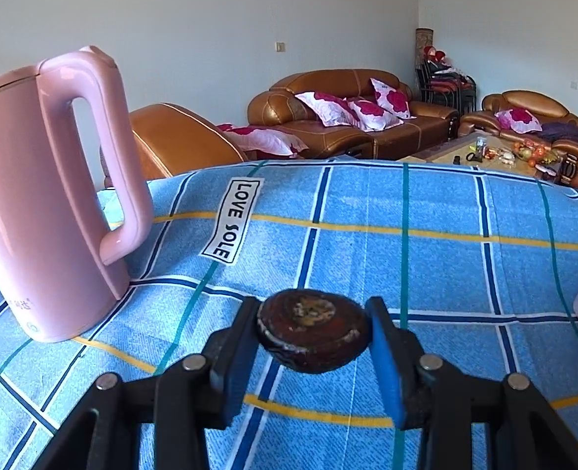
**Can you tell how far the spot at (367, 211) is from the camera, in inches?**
I'd say 10.4 inches.

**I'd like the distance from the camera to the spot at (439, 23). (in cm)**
Roughly 304.9 centimetres from the viewpoint.

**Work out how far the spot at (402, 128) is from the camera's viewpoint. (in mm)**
It's 2278 millimetres away.

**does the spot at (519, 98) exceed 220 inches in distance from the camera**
No.

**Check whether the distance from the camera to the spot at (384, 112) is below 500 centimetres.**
Yes.

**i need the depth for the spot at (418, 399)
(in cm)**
I'd say 6.6 centimetres.

